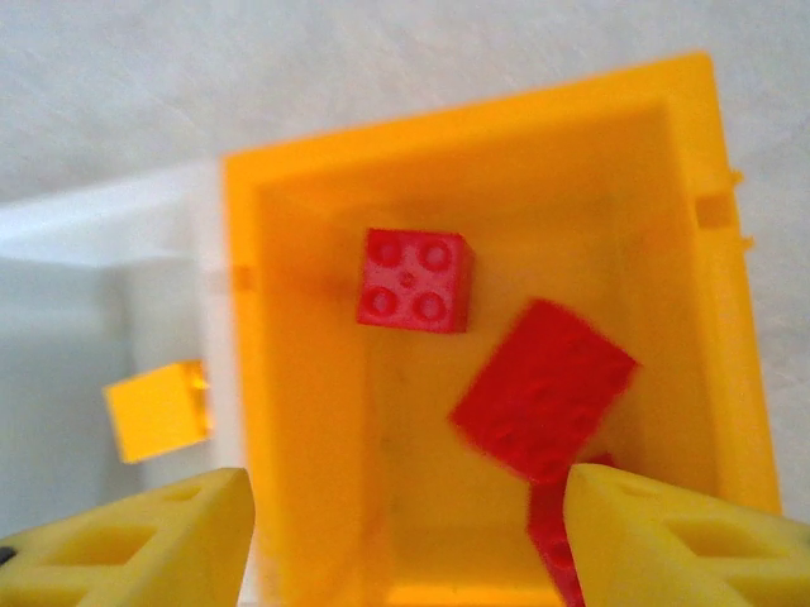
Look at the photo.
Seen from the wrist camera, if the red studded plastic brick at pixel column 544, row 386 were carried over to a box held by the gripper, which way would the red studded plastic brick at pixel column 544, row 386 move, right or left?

Left

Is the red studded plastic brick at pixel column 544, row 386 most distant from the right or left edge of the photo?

Left

